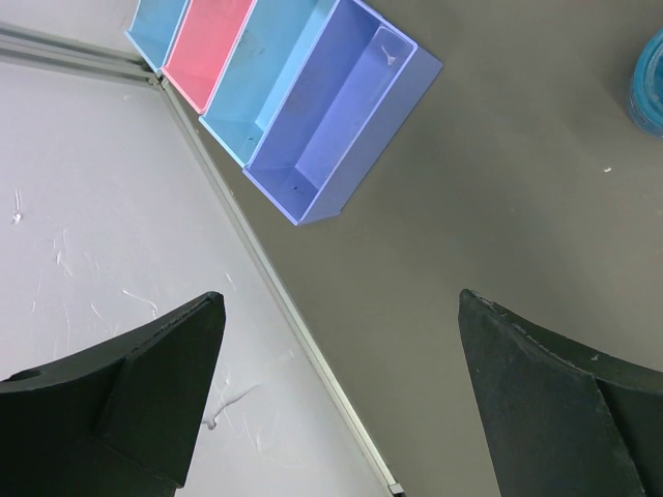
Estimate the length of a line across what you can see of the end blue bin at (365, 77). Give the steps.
Actual span ~ 9.2 cm
Edge pixels: (293, 88), (381, 150)
Apparent span = sqrt((381 - 293)**2 + (150 - 88)**2) = 108 px
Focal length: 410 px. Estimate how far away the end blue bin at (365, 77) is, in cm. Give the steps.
Distance = focal length * actual span / apparent span = 410 * 9.2 / 108 = 34.9 cm
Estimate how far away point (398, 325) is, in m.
0.396
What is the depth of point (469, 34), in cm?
31.6
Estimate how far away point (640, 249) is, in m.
0.279
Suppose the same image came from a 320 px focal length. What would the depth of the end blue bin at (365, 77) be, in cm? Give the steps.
Distance = focal length * actual span / apparent span = 320 * 9.2 / 108 = 27.3 cm
